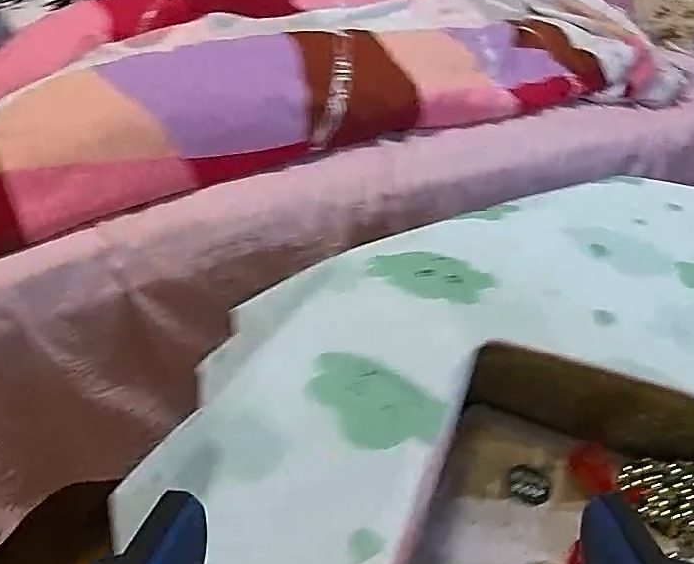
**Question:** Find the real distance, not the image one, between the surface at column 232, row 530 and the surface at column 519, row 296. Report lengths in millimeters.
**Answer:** Just about 192 mm.

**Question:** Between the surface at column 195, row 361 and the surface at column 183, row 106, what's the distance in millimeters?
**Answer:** It comes to 304 mm.

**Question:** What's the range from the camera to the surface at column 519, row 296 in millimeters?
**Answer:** About 312 mm from the camera.

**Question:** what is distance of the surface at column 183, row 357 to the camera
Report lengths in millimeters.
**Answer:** About 702 mm.

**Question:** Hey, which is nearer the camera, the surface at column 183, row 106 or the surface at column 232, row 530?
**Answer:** The surface at column 232, row 530, it seems.

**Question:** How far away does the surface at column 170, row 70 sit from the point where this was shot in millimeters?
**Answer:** I'd estimate 709 mm.

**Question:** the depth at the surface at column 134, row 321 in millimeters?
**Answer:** It's 653 mm away.

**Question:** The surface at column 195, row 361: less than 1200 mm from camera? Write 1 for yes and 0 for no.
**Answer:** 1

